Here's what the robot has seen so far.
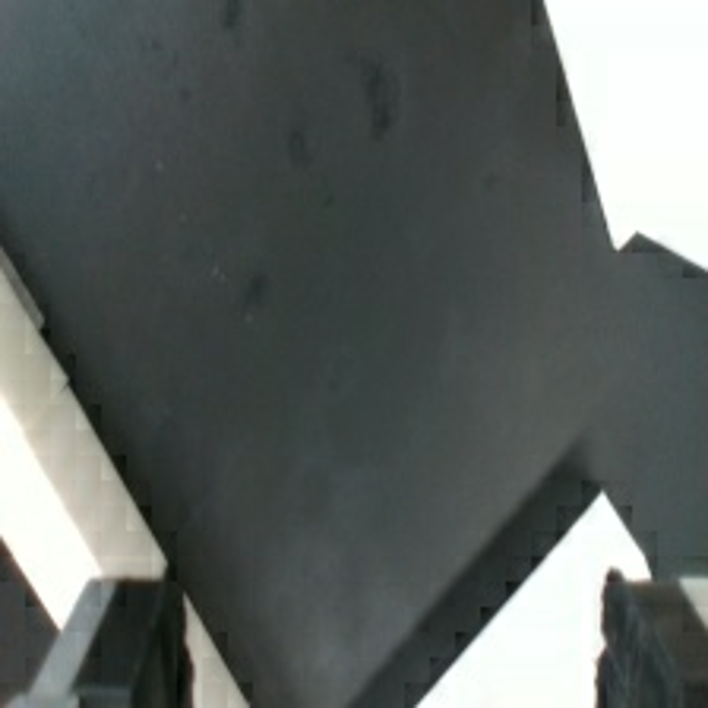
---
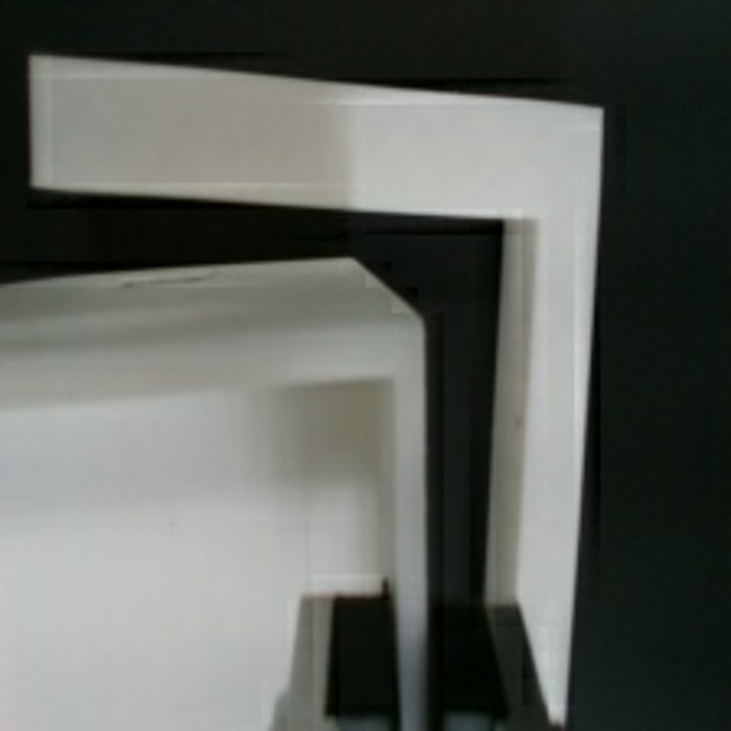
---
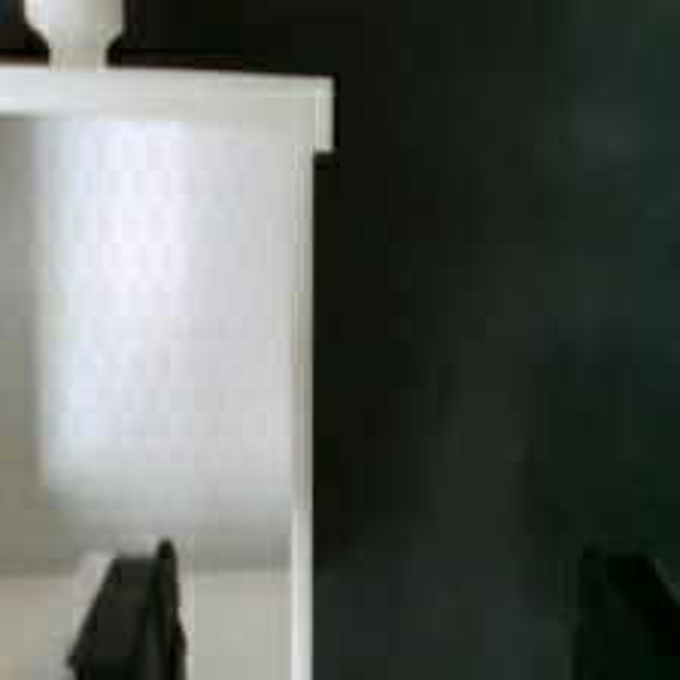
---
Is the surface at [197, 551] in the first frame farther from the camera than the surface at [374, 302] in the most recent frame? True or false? True.
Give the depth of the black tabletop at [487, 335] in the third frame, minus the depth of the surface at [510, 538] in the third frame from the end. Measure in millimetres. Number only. -64
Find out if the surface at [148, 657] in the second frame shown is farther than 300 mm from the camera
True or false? False.
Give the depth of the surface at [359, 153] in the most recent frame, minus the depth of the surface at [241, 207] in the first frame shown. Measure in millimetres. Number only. -47
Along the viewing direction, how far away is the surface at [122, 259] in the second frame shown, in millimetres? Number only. 179
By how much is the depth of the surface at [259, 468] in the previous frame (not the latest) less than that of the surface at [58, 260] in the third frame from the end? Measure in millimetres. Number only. 37
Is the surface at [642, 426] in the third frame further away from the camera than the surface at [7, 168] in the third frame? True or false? True.
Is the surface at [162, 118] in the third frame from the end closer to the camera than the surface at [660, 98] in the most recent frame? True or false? False.
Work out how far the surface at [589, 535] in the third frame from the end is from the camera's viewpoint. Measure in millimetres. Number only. 205
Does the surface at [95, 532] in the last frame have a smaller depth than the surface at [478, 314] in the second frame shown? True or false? True.
